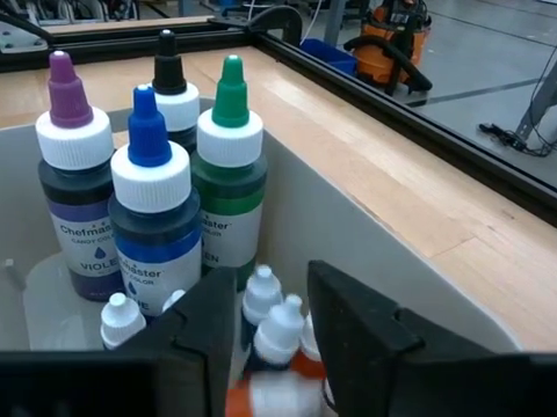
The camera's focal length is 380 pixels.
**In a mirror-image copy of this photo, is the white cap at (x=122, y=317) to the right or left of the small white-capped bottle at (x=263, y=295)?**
right

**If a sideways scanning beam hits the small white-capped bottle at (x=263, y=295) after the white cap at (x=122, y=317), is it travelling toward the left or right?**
right

